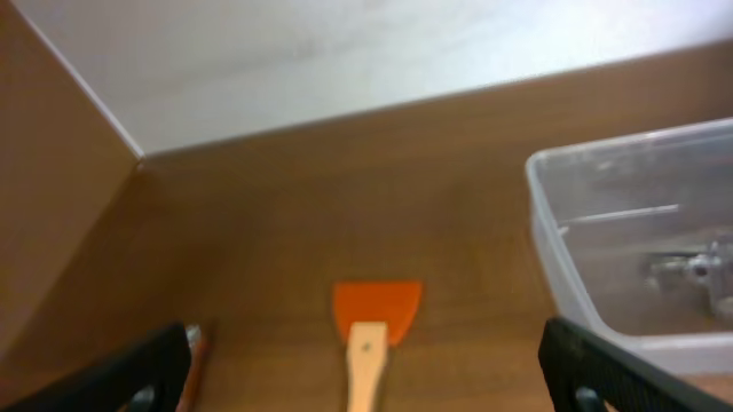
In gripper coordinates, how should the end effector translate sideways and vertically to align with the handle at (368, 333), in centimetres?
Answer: right: 0.1 cm, down: 19.1 cm
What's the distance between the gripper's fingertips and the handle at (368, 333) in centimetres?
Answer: 27.1 cm
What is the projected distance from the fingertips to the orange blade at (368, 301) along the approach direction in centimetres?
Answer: 23.5 cm
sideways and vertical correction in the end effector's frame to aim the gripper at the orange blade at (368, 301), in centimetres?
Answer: right: 0.1 cm, down: 18.8 cm
